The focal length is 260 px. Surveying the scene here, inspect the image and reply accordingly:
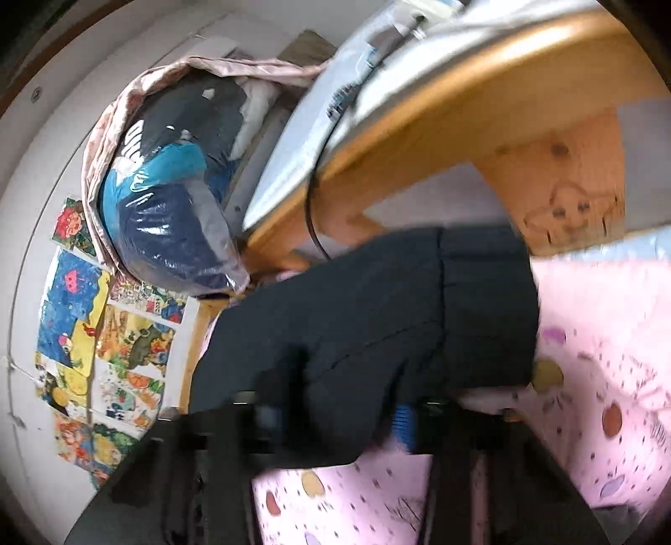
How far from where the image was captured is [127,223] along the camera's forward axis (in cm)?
26.1

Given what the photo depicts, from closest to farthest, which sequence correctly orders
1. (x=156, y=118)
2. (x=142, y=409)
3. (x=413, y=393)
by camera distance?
(x=413, y=393) → (x=156, y=118) → (x=142, y=409)

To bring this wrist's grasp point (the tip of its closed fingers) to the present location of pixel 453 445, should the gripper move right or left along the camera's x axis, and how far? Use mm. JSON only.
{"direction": "right", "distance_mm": 29}

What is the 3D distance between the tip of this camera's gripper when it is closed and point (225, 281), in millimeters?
240

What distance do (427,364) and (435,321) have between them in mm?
15

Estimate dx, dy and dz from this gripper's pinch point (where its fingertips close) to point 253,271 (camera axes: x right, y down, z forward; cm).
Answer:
(-11.7, -5.1, 21.3)

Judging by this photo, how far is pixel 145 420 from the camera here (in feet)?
2.499

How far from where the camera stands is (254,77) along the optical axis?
348 mm

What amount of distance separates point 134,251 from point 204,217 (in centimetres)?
12.5

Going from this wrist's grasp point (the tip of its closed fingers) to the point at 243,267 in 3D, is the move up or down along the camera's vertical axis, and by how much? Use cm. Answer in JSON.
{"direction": "up", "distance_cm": 5.6}

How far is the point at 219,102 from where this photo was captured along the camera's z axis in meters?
0.307

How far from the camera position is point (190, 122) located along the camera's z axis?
277 mm

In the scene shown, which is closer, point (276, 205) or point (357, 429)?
point (357, 429)

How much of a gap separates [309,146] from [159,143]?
0.721 feet

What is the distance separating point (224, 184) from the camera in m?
0.335

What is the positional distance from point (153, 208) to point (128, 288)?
89.2cm

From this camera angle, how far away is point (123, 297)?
2.700ft

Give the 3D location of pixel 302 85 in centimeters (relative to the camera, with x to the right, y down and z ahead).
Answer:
(-7.4, -40.9, 41.9)

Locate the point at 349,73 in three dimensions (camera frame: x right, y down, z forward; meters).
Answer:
(0.014, -0.258, 0.242)

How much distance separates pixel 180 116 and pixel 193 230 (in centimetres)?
18.8

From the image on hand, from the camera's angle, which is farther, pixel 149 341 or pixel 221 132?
pixel 149 341

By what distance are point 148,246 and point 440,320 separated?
34.6cm

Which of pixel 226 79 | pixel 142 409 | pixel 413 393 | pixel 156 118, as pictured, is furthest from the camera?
pixel 142 409

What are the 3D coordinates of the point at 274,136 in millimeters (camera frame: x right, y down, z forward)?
(-123, -286, 435)

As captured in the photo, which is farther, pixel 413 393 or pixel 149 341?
pixel 149 341

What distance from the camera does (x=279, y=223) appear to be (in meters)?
0.266

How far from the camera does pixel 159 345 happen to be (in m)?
0.883
